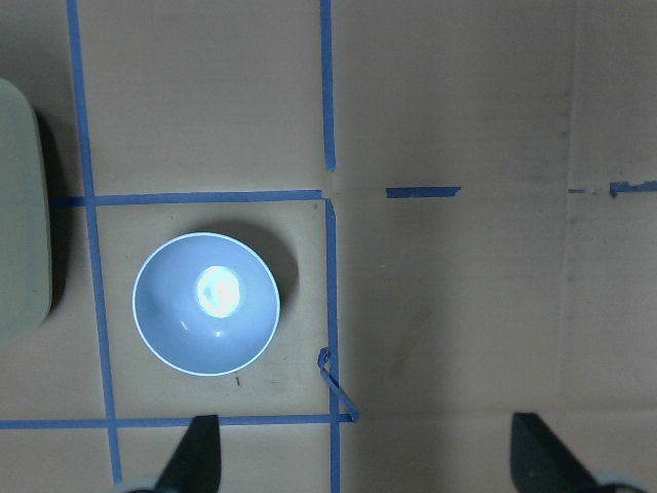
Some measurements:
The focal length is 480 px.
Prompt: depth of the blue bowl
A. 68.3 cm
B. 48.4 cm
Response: B.

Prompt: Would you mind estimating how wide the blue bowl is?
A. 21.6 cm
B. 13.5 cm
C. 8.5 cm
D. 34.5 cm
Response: B.

